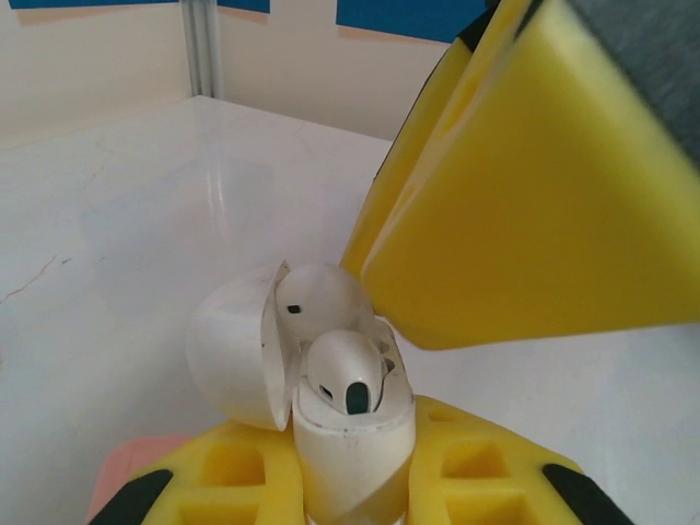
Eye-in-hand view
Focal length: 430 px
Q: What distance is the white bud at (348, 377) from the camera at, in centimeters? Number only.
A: 6.5
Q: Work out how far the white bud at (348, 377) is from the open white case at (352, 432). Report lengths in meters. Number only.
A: 0.008
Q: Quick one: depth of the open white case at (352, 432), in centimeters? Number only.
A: 6.1
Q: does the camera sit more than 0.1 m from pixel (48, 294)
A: Yes.
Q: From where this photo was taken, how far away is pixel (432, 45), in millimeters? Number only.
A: 571
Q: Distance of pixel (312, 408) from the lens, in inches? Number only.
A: 2.6
